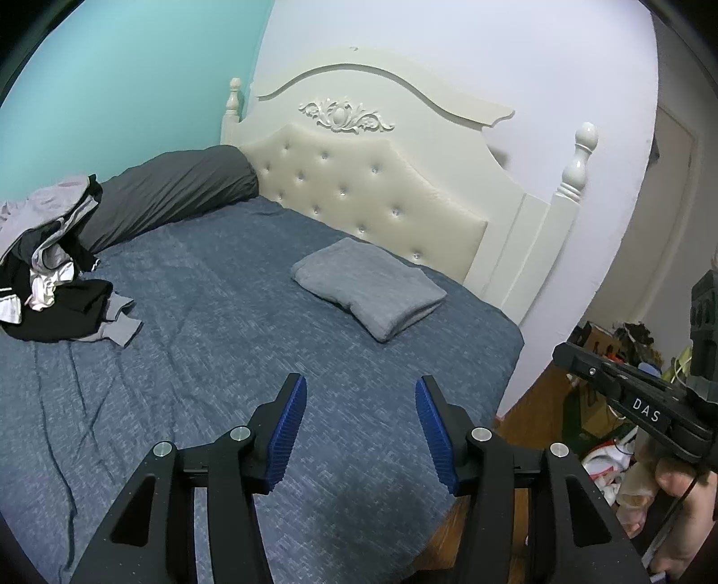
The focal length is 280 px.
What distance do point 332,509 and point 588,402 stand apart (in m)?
1.307

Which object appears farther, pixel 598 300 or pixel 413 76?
pixel 598 300

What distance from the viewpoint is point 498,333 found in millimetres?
616

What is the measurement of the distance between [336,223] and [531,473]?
91.2 cm

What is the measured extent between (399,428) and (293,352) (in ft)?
0.764

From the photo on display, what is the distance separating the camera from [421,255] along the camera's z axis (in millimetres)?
776

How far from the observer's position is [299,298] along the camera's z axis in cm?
61.9

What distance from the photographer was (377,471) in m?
0.338

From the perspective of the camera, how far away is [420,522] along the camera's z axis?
0.283 meters

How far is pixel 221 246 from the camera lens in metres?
0.750

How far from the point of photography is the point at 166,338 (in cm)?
45.3

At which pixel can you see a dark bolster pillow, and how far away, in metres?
(170, 189), 0.741 metres

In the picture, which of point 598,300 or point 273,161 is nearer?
point 273,161

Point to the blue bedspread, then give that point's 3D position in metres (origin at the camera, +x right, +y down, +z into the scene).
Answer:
[215,341], at (-0.279, 0.062, 0.483)

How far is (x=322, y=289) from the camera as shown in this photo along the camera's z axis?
0.619 m

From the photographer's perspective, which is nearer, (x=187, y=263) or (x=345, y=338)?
(x=345, y=338)

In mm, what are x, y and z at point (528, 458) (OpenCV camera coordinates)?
(53, 47, 66)

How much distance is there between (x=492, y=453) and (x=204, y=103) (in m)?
1.492

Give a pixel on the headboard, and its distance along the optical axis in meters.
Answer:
[372,189], 0.772 meters

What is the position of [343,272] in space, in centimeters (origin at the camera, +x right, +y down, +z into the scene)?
(-4.0, -8.5, 65.0)
